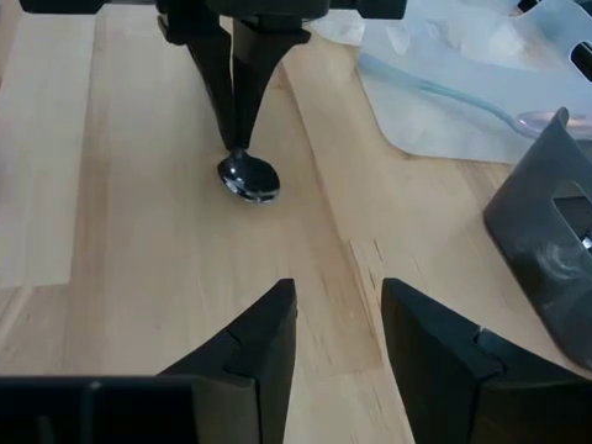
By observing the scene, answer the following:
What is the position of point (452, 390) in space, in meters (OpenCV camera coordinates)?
(0.027, 0.029, 0.068)

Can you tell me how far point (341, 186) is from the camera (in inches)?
10.14

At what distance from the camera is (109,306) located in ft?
0.588

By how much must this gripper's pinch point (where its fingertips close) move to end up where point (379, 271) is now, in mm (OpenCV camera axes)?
(34, 9, 117)

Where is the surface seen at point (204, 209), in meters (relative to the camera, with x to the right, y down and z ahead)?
(-0.051, -0.007, 0.222)

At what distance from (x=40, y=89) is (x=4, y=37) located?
0.055 metres

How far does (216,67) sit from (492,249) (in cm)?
20.4

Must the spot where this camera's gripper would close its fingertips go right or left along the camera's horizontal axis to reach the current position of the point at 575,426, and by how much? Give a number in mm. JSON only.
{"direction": "right", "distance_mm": 16}

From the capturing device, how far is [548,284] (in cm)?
22.5

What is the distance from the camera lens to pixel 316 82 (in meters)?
0.319

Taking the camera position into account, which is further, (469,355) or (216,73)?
(216,73)

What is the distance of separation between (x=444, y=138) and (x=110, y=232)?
25.0 cm

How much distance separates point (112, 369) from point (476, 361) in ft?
0.496

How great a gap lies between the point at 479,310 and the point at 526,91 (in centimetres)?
17.3

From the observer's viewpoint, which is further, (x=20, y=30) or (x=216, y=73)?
(x=20, y=30)

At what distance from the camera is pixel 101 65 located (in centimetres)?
26.9

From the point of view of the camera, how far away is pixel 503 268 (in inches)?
9.91

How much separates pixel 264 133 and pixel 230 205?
0.067 meters

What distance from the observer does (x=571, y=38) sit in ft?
1.149

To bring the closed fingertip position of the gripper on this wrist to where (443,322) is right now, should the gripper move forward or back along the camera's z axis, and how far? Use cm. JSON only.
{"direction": "back", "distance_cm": 3.1}

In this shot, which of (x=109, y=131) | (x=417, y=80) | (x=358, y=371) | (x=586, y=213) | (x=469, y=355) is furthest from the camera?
(x=417, y=80)

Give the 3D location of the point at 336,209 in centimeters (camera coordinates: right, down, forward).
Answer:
(2.5, -0.8, 24.6)

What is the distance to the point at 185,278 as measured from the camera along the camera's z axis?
0.643 feet

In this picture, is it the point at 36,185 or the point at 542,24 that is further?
the point at 542,24

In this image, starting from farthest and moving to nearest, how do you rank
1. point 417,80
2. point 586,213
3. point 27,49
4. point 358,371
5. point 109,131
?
point 417,80 → point 27,49 → point 109,131 → point 586,213 → point 358,371

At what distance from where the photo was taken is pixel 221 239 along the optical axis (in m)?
0.213

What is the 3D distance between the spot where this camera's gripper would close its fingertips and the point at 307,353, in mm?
91
